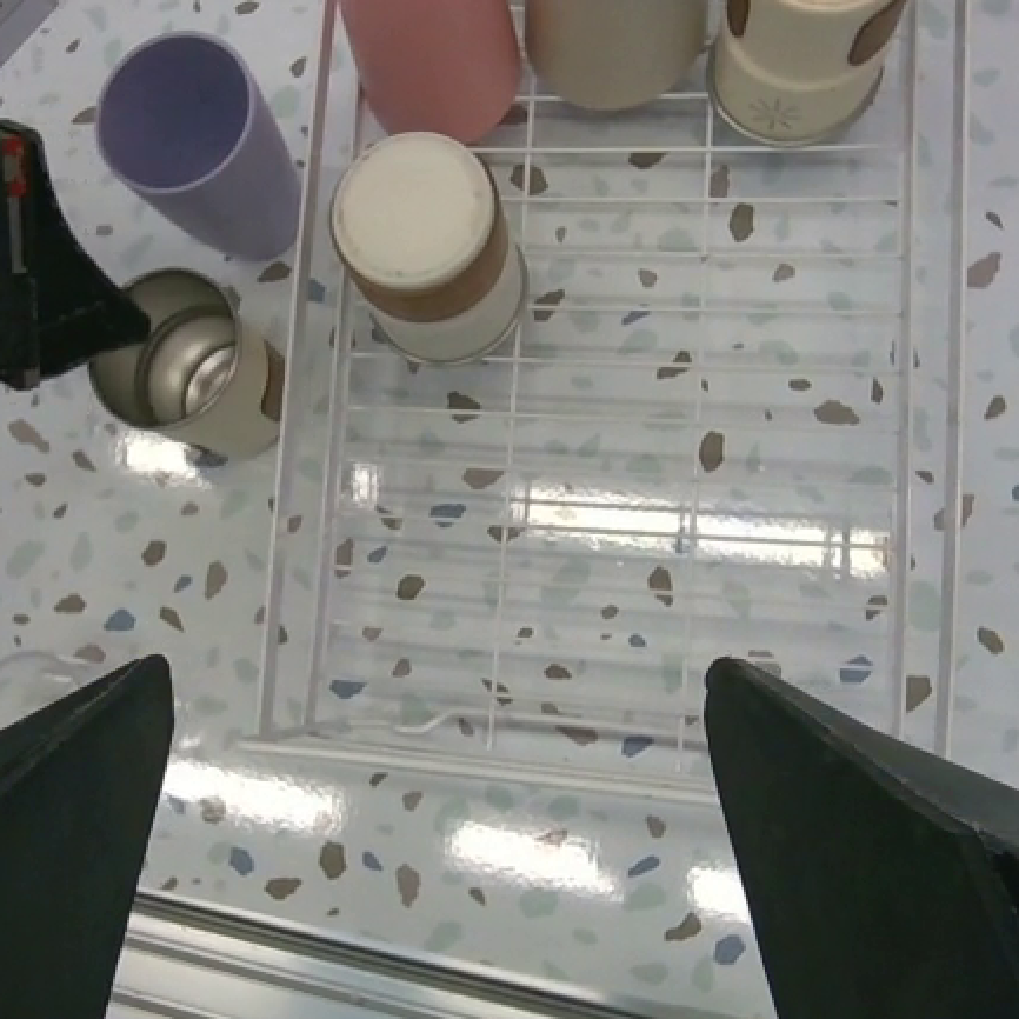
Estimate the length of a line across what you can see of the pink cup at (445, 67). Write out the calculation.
Physical size ≈ 7.4 cm
Edge pixels: (358, 67), (518, 67)
Size in the image = 518 - 358 = 160 px
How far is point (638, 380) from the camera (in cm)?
46.9
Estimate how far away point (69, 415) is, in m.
0.526
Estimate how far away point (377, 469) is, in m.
0.489
